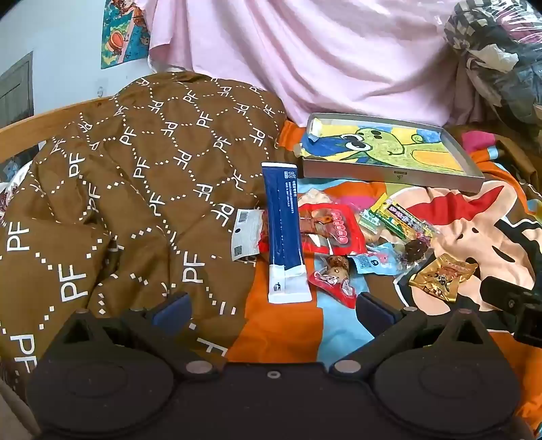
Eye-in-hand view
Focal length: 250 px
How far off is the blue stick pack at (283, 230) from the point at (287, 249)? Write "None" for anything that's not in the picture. Approximately 2.3 centimetres
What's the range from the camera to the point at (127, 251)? Approximately 22.2 centimetres
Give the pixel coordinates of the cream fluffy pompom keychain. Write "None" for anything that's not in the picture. None
